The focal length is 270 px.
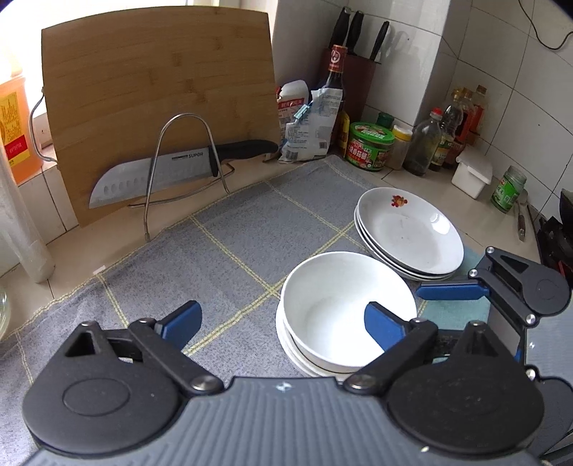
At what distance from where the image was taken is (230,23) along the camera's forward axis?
29.6cm

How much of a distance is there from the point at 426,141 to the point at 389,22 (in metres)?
0.296

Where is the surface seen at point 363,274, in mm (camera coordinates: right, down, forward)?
(75, 30, 243)

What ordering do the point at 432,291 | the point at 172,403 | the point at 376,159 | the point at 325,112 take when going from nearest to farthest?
the point at 172,403 < the point at 432,291 < the point at 325,112 < the point at 376,159

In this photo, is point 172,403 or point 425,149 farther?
point 425,149

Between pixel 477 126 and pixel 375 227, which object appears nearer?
pixel 375 227

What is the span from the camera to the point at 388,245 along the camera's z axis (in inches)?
14.31

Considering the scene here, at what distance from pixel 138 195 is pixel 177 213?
0.077 meters

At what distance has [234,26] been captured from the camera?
11.92 inches

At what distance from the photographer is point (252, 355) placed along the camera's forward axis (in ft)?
0.812

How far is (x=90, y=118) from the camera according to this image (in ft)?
0.717

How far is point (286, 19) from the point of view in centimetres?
39.5

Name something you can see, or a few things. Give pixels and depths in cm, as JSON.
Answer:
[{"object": "stacked bowls", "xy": [344, 308], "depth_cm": 24.8}, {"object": "grey cloth", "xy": [229, 247], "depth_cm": 34.1}]

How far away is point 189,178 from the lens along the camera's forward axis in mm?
346

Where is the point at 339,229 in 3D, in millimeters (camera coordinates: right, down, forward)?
(84, -18, 398)

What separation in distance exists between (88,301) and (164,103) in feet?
0.841

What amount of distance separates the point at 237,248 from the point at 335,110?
0.348 m

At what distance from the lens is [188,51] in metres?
0.274
